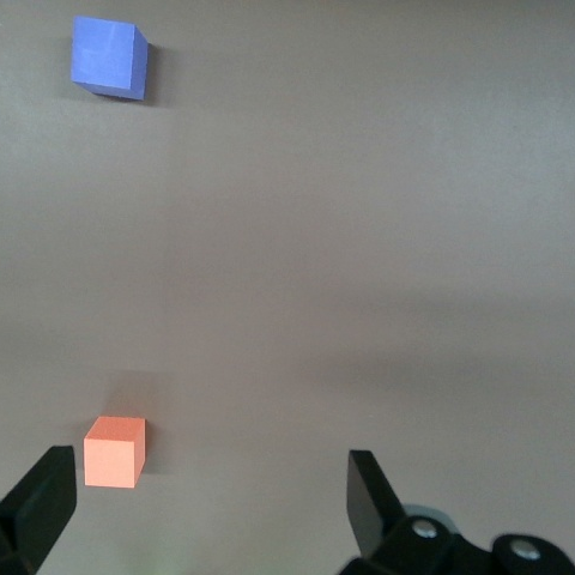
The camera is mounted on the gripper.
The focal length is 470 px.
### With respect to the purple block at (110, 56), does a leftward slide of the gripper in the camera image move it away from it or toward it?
toward it

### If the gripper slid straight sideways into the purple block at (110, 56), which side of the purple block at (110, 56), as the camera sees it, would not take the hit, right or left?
left

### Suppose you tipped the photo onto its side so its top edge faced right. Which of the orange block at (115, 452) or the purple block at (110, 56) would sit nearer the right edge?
the purple block

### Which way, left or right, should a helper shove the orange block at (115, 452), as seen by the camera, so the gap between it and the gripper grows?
left

